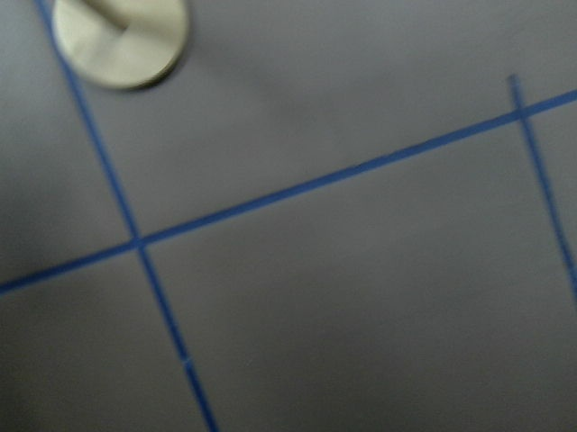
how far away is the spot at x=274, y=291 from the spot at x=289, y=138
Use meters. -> 0.153 meters
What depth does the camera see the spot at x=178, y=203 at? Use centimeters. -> 41.7 centimeters
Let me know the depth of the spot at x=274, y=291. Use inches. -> 16.6 inches
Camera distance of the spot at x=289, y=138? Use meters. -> 0.409 meters
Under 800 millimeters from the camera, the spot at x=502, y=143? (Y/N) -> Y
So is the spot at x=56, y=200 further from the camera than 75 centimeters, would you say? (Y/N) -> N
